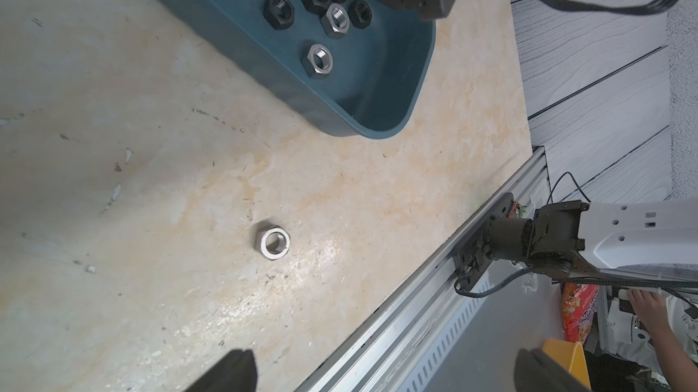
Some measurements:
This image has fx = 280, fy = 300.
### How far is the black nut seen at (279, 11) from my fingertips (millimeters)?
246 millimeters.

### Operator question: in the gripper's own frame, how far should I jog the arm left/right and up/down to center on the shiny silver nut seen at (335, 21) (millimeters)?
39 millimeters left, 106 millimeters up.

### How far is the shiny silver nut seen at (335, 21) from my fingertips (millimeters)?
269 millimeters.

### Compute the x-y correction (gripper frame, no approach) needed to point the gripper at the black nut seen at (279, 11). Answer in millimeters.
79 millimeters left, 111 millimeters up.

